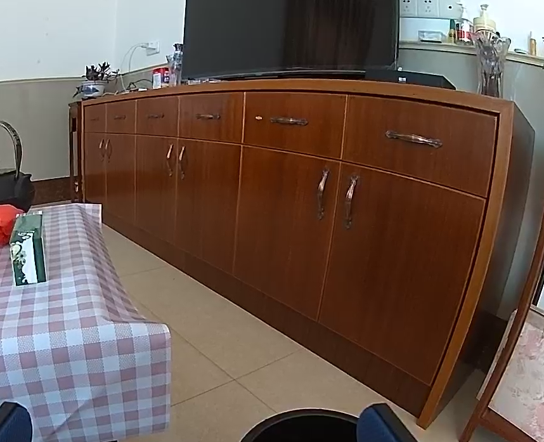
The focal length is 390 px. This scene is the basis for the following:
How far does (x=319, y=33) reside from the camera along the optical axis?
1264 mm

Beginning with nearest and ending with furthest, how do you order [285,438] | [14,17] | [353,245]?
1. [285,438]
2. [353,245]
3. [14,17]

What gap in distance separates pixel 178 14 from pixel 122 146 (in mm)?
940

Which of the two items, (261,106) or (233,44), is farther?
(233,44)

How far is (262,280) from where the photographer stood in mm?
1219

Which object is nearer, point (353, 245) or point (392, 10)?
point (353, 245)

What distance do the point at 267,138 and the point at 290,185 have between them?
0.160 m

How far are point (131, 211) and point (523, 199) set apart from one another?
1.662 m

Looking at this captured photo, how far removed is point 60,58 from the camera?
242.1 centimetres

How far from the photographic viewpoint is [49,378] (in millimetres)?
270

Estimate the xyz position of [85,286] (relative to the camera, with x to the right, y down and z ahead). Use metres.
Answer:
(-0.190, 0.064, 0.361)

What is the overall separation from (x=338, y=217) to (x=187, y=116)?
2.424 ft

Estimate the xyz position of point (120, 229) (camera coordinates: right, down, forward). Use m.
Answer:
(-0.802, 0.034, 1.972)

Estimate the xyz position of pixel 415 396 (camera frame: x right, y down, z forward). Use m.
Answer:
(0.375, 0.408, 0.852)

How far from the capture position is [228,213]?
1.305m

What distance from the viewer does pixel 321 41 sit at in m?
1.262

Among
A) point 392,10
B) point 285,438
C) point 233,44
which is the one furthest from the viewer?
point 233,44

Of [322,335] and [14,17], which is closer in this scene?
[322,335]

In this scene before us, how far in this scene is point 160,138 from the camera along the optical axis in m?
1.559

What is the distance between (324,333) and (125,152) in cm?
133.1

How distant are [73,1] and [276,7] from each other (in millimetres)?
1958

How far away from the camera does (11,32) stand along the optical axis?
6.907 feet

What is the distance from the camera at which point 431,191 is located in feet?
2.633
